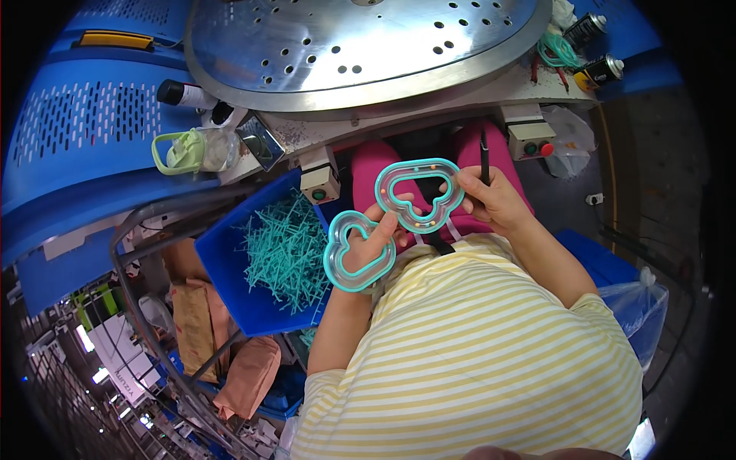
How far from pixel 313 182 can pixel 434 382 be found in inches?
19.92

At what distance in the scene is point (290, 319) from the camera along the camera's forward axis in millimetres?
1072

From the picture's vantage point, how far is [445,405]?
0.157 metres

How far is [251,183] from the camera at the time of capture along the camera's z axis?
1704 millimetres

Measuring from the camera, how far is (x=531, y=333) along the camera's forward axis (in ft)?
0.527

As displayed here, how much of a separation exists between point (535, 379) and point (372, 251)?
241 millimetres

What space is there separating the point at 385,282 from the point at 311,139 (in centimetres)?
35.9

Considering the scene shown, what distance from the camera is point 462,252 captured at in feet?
1.068

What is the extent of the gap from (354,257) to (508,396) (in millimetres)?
246

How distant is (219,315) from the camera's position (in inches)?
57.14

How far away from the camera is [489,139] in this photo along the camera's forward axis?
429mm

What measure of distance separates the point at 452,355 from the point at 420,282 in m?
0.143

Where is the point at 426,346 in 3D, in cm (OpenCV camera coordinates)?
(6.8, 10.8, 20.9)

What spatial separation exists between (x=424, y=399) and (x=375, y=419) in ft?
0.163

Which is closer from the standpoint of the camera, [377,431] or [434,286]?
[377,431]

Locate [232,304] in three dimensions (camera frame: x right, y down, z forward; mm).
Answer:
(-651, 345, 1056)

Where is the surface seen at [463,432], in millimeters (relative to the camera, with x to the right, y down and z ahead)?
(89, 164, 131)

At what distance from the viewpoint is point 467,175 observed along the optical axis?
25.2cm

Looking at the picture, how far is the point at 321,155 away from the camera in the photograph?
57.1 cm
